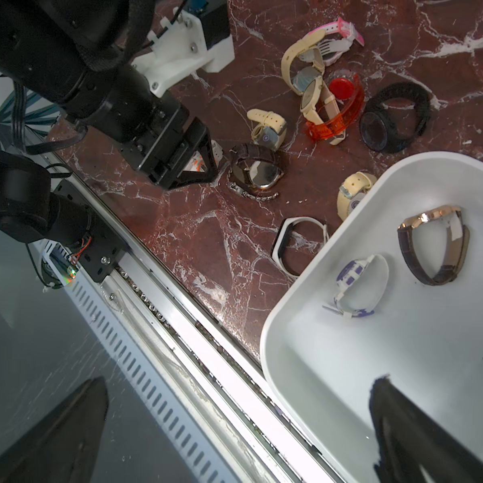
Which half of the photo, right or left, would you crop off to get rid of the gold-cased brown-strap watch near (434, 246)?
right
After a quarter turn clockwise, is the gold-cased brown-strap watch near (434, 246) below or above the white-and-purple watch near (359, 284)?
below
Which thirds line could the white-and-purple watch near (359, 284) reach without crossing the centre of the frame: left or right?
right
